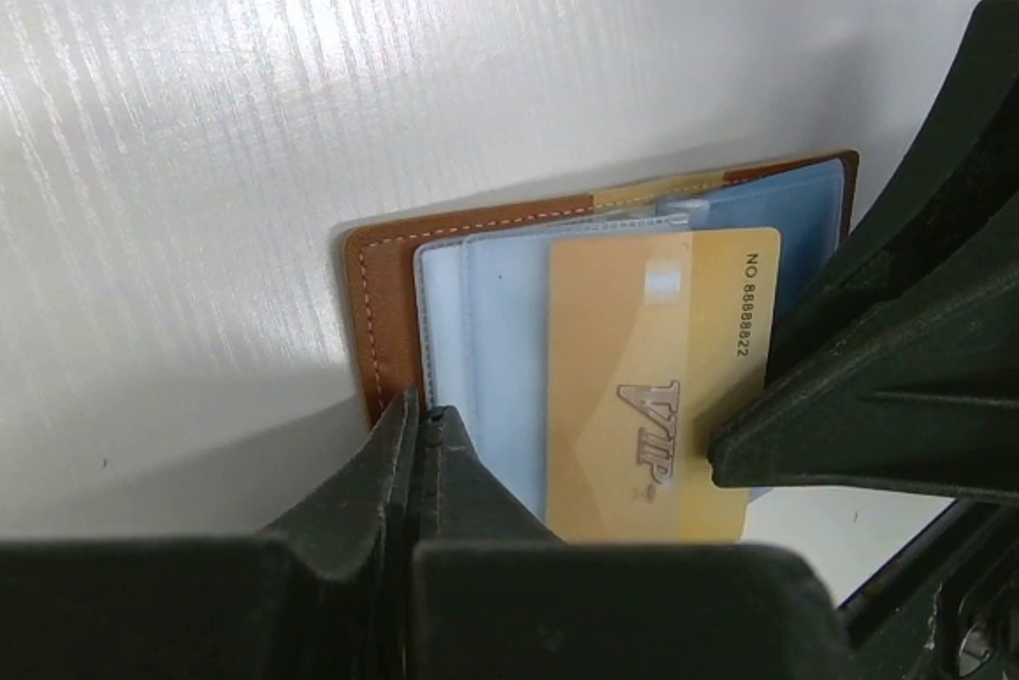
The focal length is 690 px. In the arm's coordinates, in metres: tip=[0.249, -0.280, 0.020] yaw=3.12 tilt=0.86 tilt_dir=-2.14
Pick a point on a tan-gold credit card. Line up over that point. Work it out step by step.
Tan-gold credit card: at (661, 317)
Going straight down, the gripper lands at: (415, 413)
Gap right in the picture ≈ 0.046 m
Gap up in the picture ≈ 0.022 m
Picture right, in the arm's axes = (cos(yaw), sin(yaw)) = (cos(3.12), sin(3.12)) = (-1.000, 0.022)
Picture up, in the arm's axes = (-sin(yaw), cos(yaw)) = (-0.022, -1.000)
Move = gap right × picture right + gap up × picture up = 0.046 × (-1.000, 0.022) + 0.022 × (-0.022, -1.000) = (-0.046, -0.021) m
Target = tip + move = (0.249, -0.280) + (-0.046, -0.021) = (0.203, -0.301) m
Length of the move = √((-0.046)² + (-0.021)²) = 0.051 m
Lined up to begin with (within 0.02 m)? 0.051 ≥ 0.02, so no
